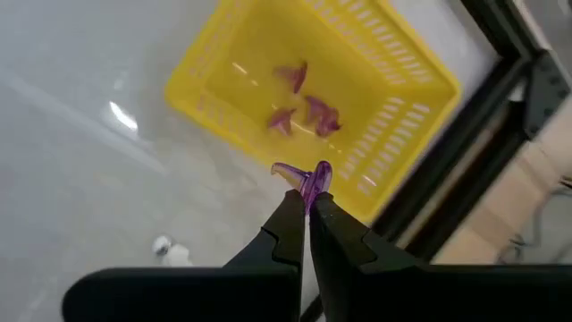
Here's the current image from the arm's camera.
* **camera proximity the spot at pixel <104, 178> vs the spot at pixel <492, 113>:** the spot at pixel <104, 178>
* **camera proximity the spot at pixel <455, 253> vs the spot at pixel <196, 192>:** the spot at pixel <196, 192>
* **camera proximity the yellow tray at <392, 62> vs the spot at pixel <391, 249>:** the spot at pixel <391, 249>
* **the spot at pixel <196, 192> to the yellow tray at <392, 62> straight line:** 17.0 cm
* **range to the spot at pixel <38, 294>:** 20.6 cm
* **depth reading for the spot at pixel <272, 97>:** 20.9 cm
